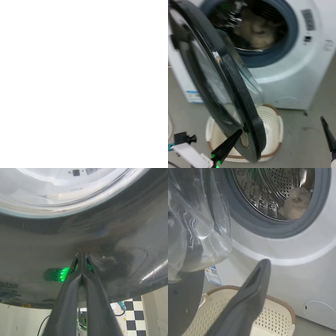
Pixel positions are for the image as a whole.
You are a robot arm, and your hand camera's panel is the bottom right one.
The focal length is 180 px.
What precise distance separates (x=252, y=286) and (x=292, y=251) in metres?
0.406

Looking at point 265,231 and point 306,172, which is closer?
point 265,231

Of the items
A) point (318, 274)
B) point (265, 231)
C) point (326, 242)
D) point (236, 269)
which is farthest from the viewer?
point (236, 269)

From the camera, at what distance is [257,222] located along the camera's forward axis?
0.546 metres

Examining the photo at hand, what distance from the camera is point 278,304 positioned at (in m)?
0.521

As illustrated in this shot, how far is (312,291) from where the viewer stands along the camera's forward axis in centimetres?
49.4

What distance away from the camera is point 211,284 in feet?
2.751

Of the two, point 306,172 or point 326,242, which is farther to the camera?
point 306,172

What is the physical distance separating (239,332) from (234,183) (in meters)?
0.559

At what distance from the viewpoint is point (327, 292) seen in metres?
0.464

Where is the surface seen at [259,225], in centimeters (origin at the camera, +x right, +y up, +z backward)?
(2.3, 7.6, -53.1)

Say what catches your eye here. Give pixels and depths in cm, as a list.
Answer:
- steel drum [272, 171]: 80.1 cm

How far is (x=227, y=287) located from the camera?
0.605m

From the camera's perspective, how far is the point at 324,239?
0.403 metres

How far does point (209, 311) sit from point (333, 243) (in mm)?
440

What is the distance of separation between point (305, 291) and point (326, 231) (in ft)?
0.678

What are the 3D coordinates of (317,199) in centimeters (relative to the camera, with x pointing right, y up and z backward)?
(13.8, 11.4, -36.7)

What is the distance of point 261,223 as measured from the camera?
540 millimetres
